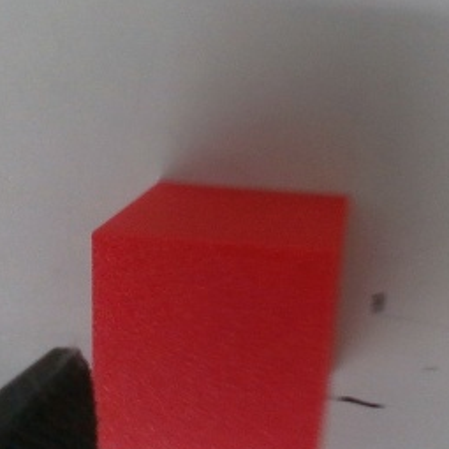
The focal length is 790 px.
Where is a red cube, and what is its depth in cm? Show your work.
Location: (219, 319)
Endpoints: (92, 312), (334, 334)
Size in the image = √((334 - 92)² + (334 - 312)²) = 243 px
True size ≈ 4.7 cm
Distance from the camera = focal length × true size / size in the image = 790 × 4.7 / 243 = 15.3 cm
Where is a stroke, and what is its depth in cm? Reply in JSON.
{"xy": [358, 402], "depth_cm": 20.6}
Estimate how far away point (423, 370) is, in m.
0.202
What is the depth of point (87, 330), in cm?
20.9
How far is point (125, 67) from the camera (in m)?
0.191
